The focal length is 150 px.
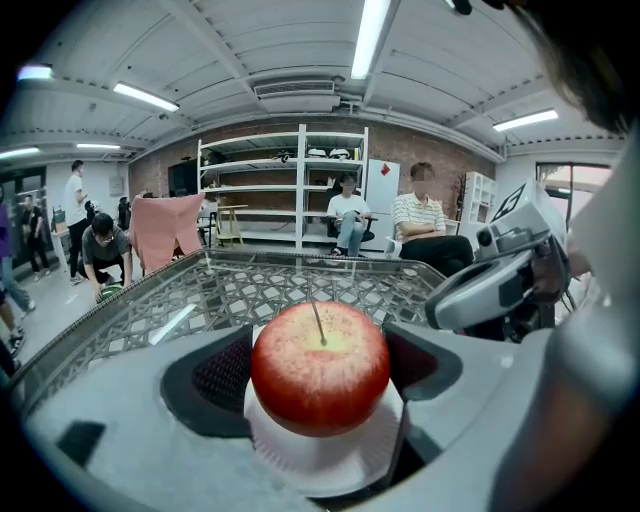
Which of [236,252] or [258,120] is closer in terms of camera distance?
[236,252]

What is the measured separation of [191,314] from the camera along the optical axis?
0.545ft

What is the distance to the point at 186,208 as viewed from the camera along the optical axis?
95.4cm

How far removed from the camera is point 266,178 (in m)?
2.841

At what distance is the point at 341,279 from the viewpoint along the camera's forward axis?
0.295m

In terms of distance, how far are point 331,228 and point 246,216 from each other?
7.231 ft

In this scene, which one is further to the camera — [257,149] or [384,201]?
[257,149]

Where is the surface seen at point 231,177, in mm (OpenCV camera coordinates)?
(-1927, -1625, 2822)

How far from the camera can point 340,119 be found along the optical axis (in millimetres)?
2442

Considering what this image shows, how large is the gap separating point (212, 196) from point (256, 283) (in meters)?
3.306

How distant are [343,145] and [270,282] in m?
3.032

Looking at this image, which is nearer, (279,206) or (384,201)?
(384,201)

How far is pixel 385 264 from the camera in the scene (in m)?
0.355

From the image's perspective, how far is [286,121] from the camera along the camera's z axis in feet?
8.155

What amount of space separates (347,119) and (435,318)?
11.883 feet

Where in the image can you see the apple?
(321, 368)

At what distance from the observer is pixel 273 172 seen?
9.189 feet

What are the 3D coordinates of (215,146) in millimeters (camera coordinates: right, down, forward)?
(-1971, -1994, 2164)
